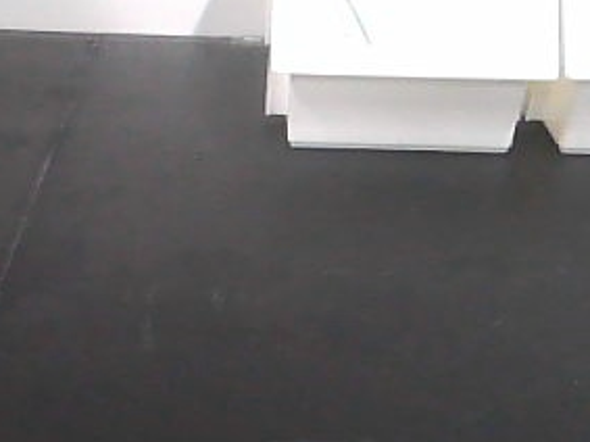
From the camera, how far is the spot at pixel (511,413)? 0.393 m
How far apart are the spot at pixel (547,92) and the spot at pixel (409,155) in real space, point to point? 0.090 m
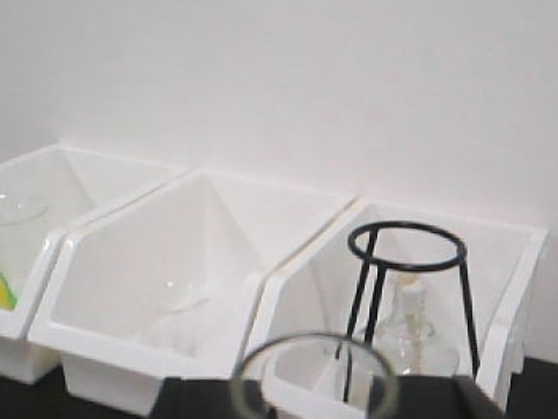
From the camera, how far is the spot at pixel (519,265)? 0.545 m
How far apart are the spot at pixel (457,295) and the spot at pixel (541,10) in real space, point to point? 0.215 m
